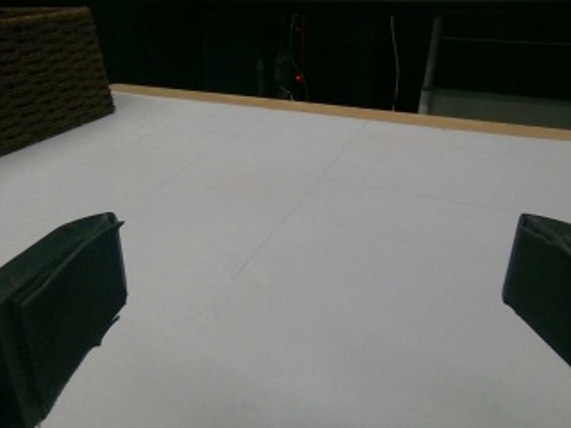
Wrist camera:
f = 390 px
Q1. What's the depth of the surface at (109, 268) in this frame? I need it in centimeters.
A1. about 7.9 centimeters

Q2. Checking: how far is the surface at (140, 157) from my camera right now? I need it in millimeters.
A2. about 375 millimeters

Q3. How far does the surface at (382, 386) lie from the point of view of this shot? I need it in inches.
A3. about 6.5 inches

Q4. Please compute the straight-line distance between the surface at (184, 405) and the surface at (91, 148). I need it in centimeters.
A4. about 32.5 centimeters

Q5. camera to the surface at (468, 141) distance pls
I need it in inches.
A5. about 14.7 inches

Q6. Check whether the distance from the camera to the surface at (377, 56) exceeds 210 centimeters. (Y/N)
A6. N

